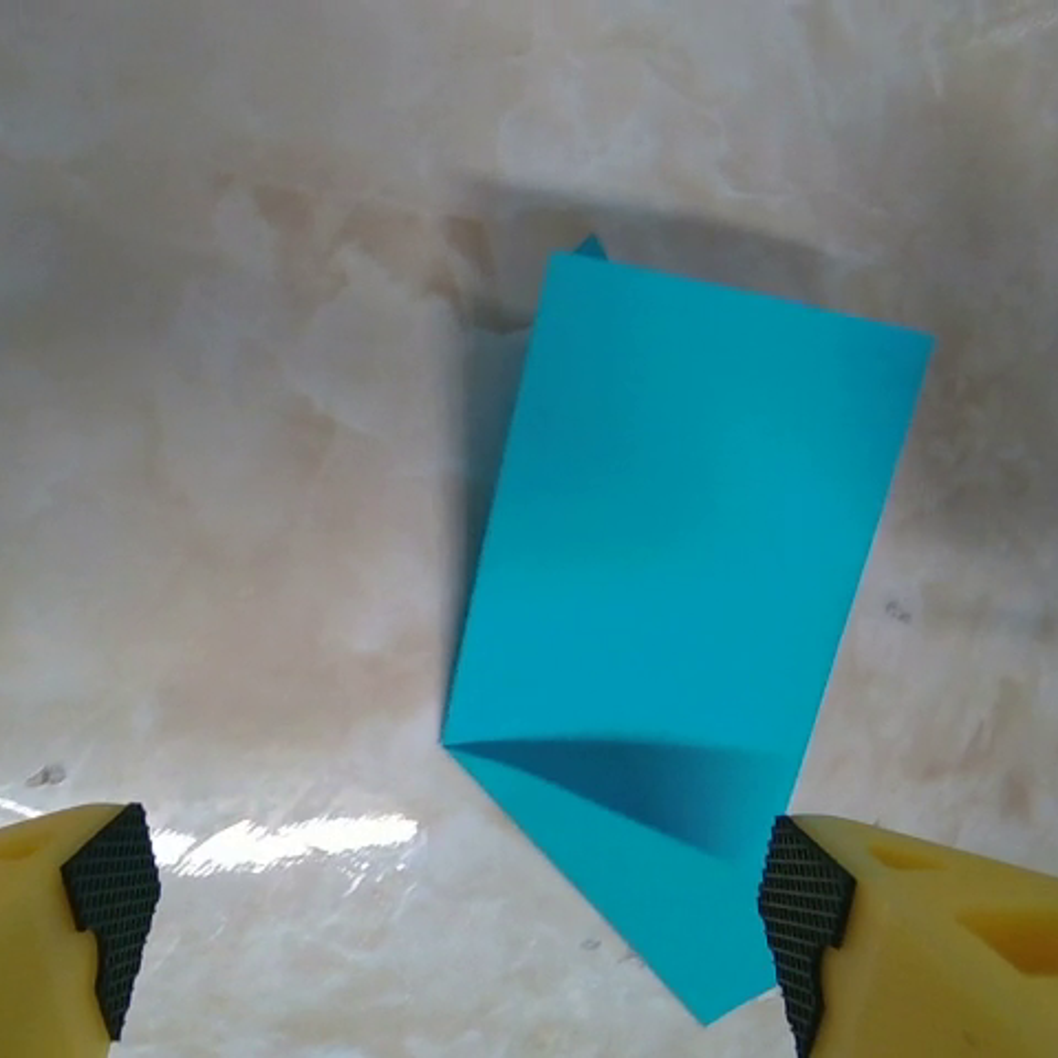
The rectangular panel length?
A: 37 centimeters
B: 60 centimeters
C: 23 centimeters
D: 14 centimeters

D: 14 centimeters

